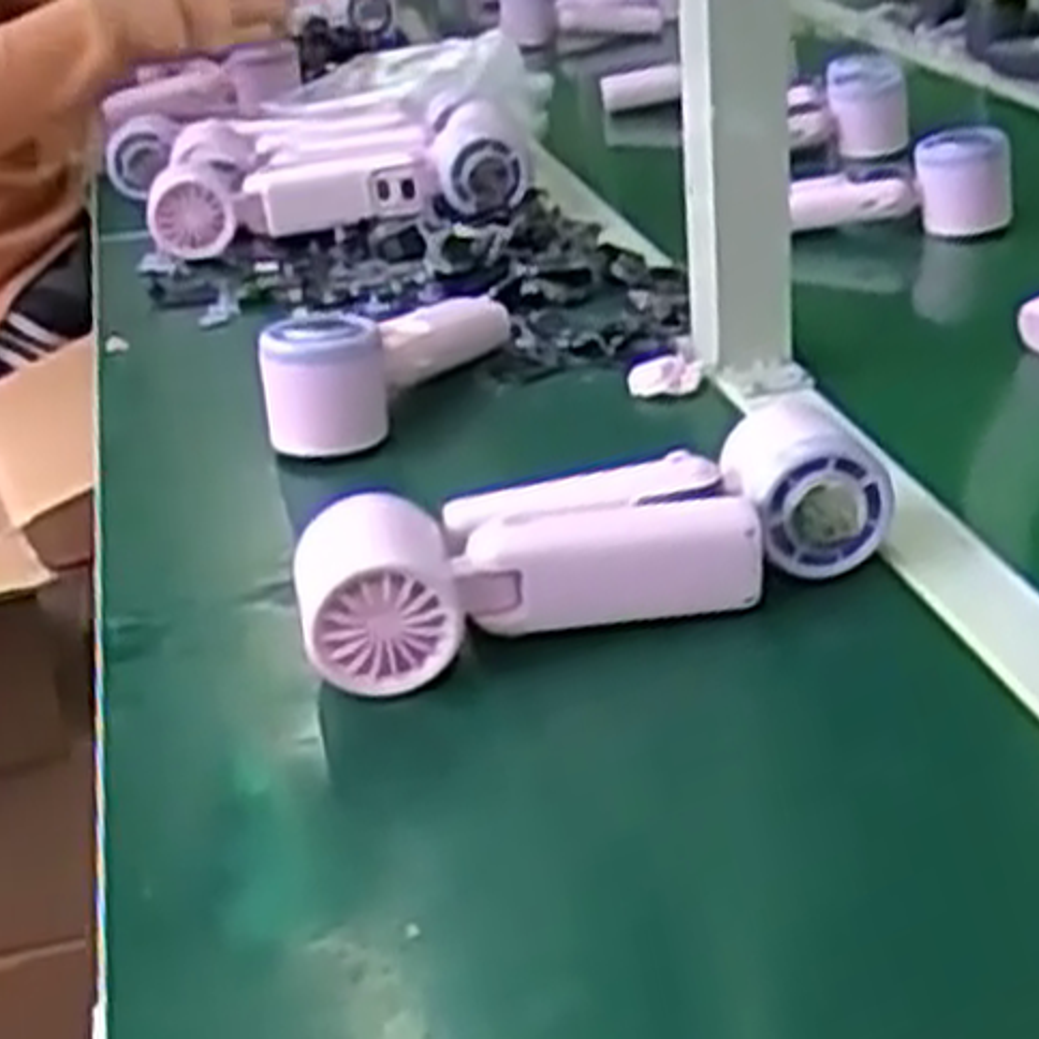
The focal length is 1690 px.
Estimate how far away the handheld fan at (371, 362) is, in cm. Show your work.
Endpoints: (256, 360), (511, 335)
True size ~ 12.7 cm
Size in the image = sqrt((511 - 256)**2 + (360 - 335)**2) = 256 px
Distance = focal length * true size / size in the image = 1690 * 12.7 / 256 = 83.8 cm
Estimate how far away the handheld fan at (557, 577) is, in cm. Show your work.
Endpoints: (295, 595), (762, 595)
True size ~ 17.1 cm
Size in the image = 762 - 295 = 467 px
Distance = focal length * true size / size in the image = 1690 * 17.1 / 467 = 61.9 cm
